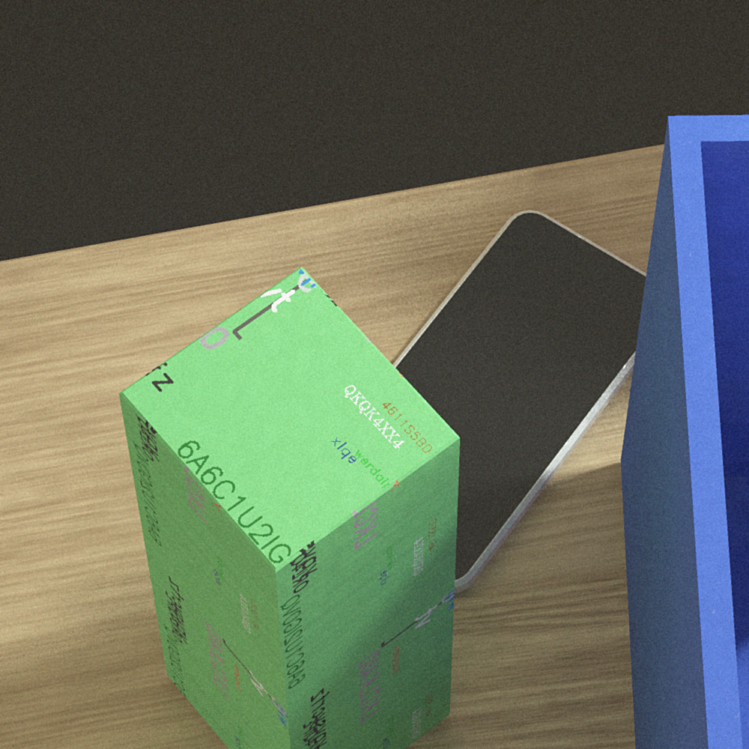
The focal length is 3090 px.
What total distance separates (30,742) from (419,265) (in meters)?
0.227

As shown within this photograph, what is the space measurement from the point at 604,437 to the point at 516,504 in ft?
0.146

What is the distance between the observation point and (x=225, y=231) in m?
1.131

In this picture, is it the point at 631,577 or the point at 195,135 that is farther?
the point at 195,135

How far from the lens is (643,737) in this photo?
0.999 metres

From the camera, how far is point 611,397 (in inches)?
43.07

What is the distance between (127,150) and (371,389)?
54.66 inches

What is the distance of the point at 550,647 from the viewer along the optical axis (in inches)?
41.35

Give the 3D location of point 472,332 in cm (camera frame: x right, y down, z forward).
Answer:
(3.5, -1.5, 110.1)

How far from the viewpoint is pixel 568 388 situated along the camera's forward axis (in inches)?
42.91

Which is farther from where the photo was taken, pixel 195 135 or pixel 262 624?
pixel 195 135

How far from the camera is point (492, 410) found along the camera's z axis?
1086mm

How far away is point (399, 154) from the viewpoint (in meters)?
2.230

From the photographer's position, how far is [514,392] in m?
1.089

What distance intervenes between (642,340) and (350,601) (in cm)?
15.1

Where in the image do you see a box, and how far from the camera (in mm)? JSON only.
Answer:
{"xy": [297, 529], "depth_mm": 846}

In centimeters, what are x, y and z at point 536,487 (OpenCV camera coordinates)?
(5.6, 3.9, 107.3)

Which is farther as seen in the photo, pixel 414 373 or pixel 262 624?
pixel 414 373
